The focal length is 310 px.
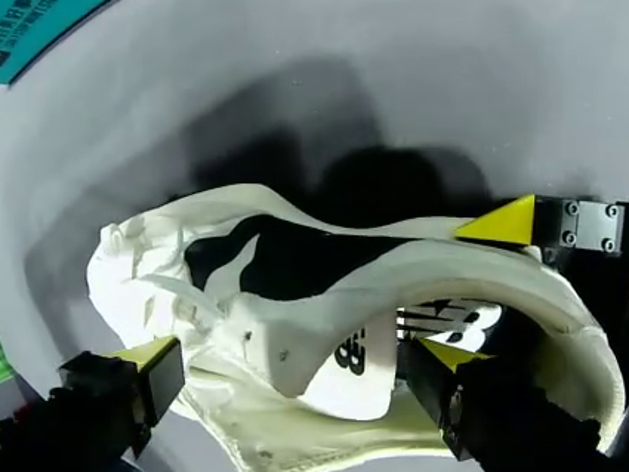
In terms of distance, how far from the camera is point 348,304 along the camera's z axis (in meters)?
0.088

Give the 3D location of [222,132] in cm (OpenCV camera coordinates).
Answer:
(-5.8, -6.5, 18.4)

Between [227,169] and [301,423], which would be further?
[227,169]

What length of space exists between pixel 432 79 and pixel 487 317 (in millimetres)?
124

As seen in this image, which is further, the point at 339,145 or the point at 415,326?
the point at 339,145

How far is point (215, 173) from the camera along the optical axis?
190 mm

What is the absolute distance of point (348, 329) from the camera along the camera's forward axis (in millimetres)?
84

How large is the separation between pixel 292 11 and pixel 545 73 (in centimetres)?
15.8

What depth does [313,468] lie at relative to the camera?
86mm

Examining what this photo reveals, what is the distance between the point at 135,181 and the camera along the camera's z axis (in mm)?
212

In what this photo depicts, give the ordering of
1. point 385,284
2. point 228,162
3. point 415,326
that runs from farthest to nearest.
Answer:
point 228,162
point 415,326
point 385,284

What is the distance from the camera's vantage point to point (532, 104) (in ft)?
0.434

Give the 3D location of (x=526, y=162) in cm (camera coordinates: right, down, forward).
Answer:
(11.6, -4.0, 14.0)

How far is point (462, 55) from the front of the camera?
13.8cm

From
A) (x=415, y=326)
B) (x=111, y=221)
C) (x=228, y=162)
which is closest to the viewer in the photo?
(x=415, y=326)

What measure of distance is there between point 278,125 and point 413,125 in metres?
0.077

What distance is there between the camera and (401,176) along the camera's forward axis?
0.528 ft

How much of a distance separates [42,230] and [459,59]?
0.440 metres

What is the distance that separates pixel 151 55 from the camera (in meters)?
0.190

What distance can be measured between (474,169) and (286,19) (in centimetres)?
14.2

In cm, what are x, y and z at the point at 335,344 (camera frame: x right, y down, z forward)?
(0.6, 3.0, 8.4)

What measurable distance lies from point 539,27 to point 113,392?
0.831ft
